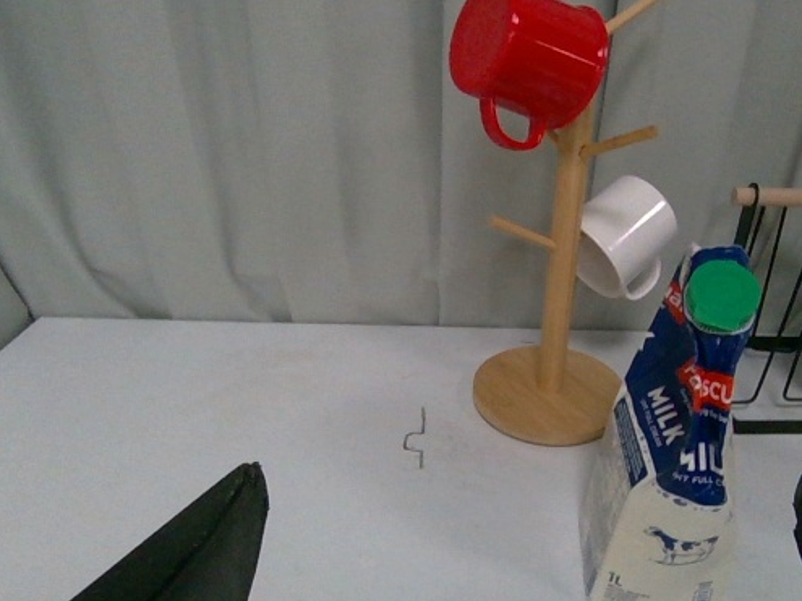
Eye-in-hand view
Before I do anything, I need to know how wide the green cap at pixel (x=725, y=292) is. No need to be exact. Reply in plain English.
Side to side, the width of the green cap at pixel (x=725, y=292) is about 3 cm.
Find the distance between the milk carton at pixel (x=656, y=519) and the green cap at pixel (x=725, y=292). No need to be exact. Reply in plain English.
Going straight from the milk carton at pixel (x=656, y=519) to the green cap at pixel (x=725, y=292) covers 11 cm.
